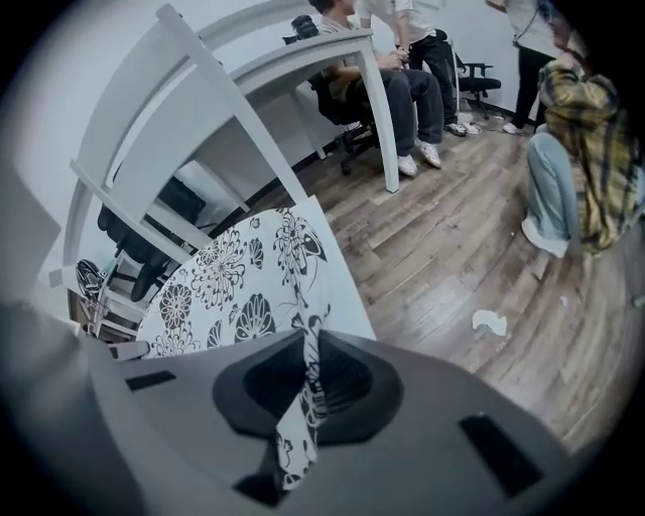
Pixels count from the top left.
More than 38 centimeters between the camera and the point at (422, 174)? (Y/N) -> Y.
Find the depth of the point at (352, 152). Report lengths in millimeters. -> 1096 millimeters.
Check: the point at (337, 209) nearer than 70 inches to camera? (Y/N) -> Y.
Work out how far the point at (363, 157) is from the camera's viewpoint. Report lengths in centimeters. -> 104.5 centimeters.
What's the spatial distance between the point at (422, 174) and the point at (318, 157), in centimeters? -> 94.8 centimeters.
